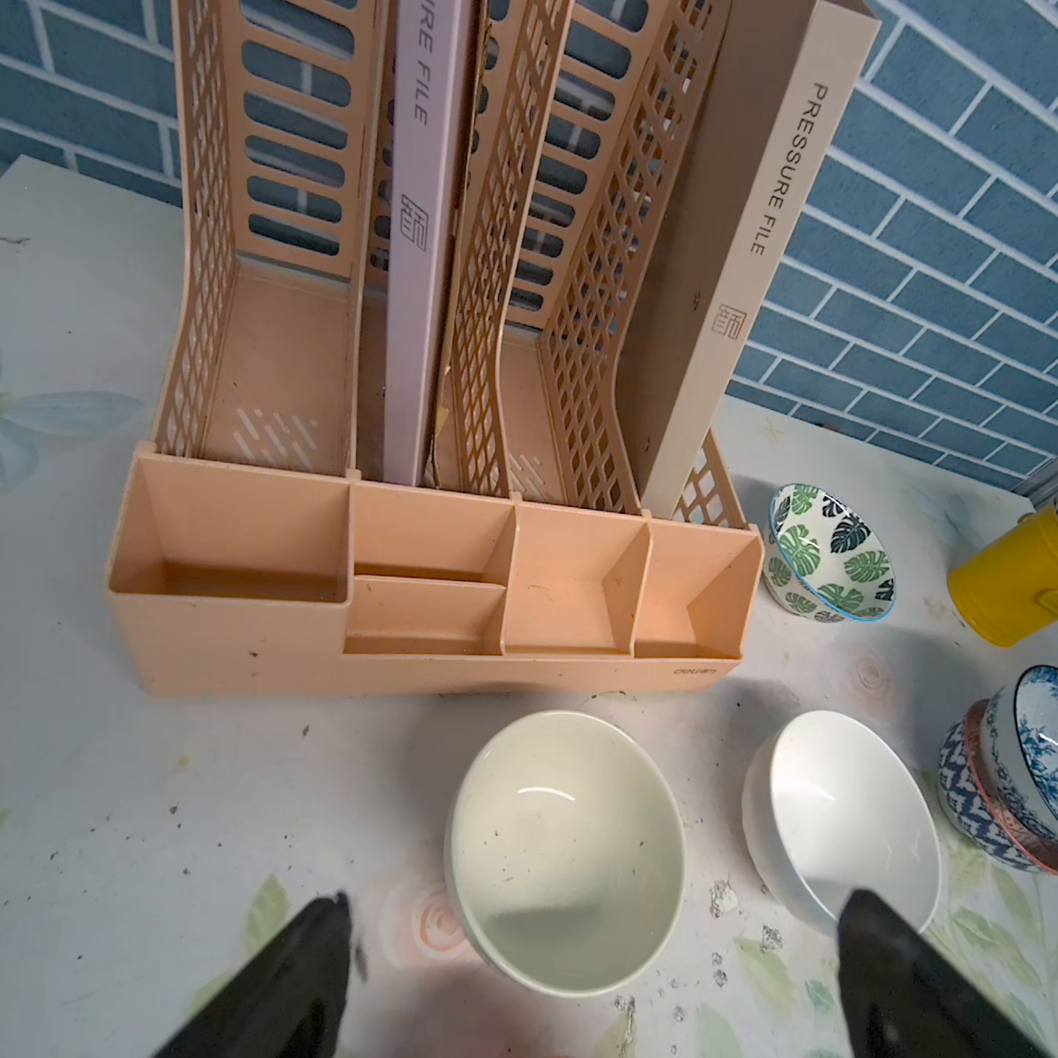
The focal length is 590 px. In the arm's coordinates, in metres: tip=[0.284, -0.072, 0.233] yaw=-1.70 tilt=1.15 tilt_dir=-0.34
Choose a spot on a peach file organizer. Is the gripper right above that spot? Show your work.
Peach file organizer: at (549, 578)
Spot straight below the gripper: (386, 976)
Error right in the image ≈ 0.054 m
Error up in the image ≈ 0.189 m
Image right, in the arm's axes = (cos(yaw), sin(yaw)) = (cos(-1.70), sin(-1.70)) = (-0.129, -0.992)
Image up, in the arm's axes = (-sin(yaw), cos(yaw)) = (0.992, -0.129)
Move = error right × image right + error up × image up = 0.054 × (-0.129, -0.992) + 0.189 × (0.992, -0.129) = (0.181, -0.078) m
New position = tip + move = (0.284, -0.072) + (0.181, -0.078) = (0.465, -0.150) m
Length of the move = √(0.181² + (-0.078)²) = 0.197 m
Lined up (within 0.02 m)? 0.197 ≥ 0.02, so no
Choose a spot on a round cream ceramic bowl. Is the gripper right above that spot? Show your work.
Round cream ceramic bowl: at (837, 821)
Spot straight below the gripper: (386, 976)
Error right in the image ≈ 0.252 m
Error up in the image ≈ 0.078 m
Image right, in the arm's axes = (cos(yaw), sin(yaw)) = (cos(-1.70), sin(-1.70)) = (-0.129, -0.992)
Image up, in the arm's axes = (-sin(yaw), cos(yaw)) = (0.992, -0.129)
Move = error right × image right + error up × image up = 0.252 × (-0.129, -0.992) + 0.078 × (0.992, -0.129) = (0.045, -0.260) m
New position = tip + move = (0.284, -0.072) + (0.045, -0.260) = (0.329, -0.332) m
Length of the move = √(0.045² + (-0.260)²) = 0.264 m
Lined up (within 0.02 m)? 0.264 ≥ 0.02, so no
